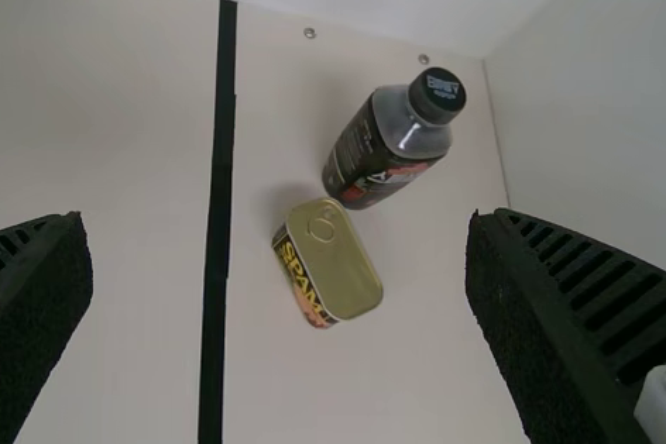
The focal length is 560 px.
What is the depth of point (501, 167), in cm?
61.9
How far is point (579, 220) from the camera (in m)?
0.514
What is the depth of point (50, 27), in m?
0.489
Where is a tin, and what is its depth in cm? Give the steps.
Pixel: (340, 262)
Edge pixels: (296, 206), (351, 318)
Size in pixels = sqrt((351 - 296)^2 + (318 - 206)^2) = 125 px
Real size ≈ 9.9 cm
Distance from the camera = focal length * real size / size in pixels = 560 * 9.9 / 125 = 44.4 cm
